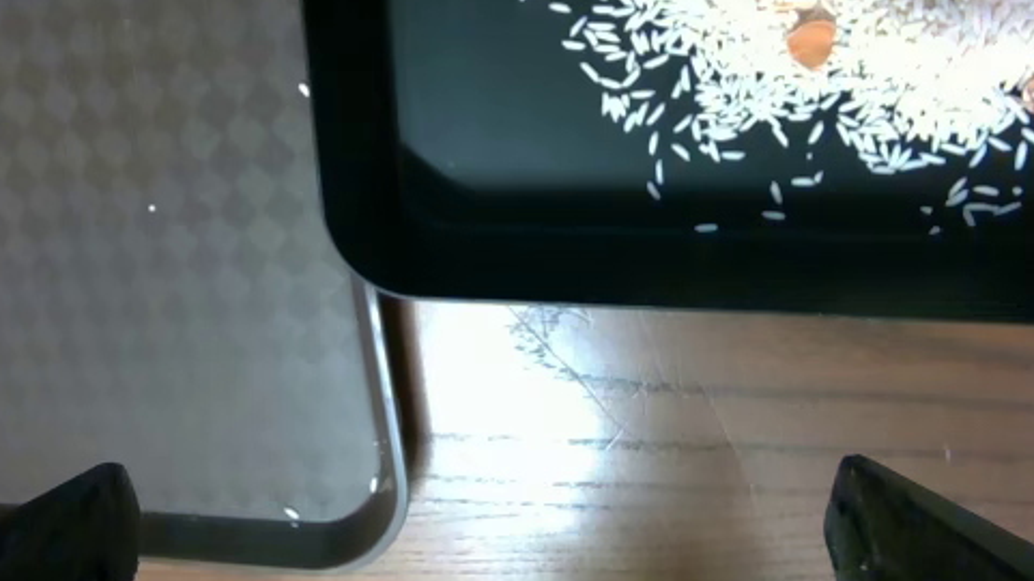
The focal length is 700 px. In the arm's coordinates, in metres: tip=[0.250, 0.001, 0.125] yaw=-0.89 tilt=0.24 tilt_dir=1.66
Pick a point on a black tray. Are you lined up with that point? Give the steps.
Black tray: at (486, 203)
Spot straight below the gripper: (551, 269)
Error right in the picture ≈ -0.024 m
Error up in the picture ≈ 0.015 m
Picture right, in the arm's axes = (cos(yaw), sin(yaw)) = (cos(-0.89), sin(-0.89)) = (0.629, -0.777)
Picture up, in the arm's axes = (-sin(yaw), cos(yaw)) = (0.777, 0.629)
Move = error right × picture right + error up × picture up = -0.024 × (0.629, -0.777) + 0.015 × (0.777, 0.629) = (-0.003, 0.028) m
Target = tip + move = (0.250, 0.001) + (-0.003, 0.028) = (0.247, 0.029) m
Distance to move = √((-0.003)² + 0.028²) = 0.028 m
Lined up (within 0.02 m)? 0.028 ≥ 0.02, so no
